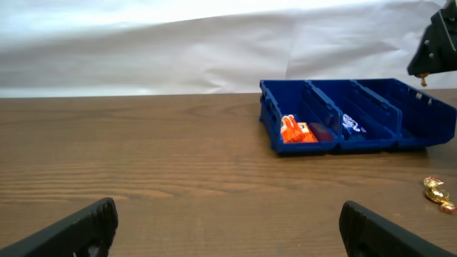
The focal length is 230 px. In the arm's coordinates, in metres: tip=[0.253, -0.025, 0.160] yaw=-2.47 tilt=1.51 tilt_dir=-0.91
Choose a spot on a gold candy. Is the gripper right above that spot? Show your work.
Gold candy: at (437, 195)
Spot straight below the gripper: below the image
Offset right in the image ≈ 0.281 m
Offset up in the image ≈ 0.172 m
Image right, in the arm's axes = (cos(yaw), sin(yaw)) = (cos(-2.47), sin(-2.47)) = (-0.783, -0.622)
Image up, in the arm's axes = (-sin(yaw), cos(yaw)) = (0.622, -0.783)
Move = offset right × image right + offset up × image up = 0.281 × (-0.783, -0.622) + 0.172 × (0.622, -0.783) = (-0.113, -0.309) m
New position = tip + move = (0.253, -0.025) + (-0.113, -0.309) = (0.140, -0.334) m
Length of the move = √((-0.113)² + (-0.309)²) = 0.329 m
Lined up (within 0.02 m)? 0.329 ≥ 0.02, so no
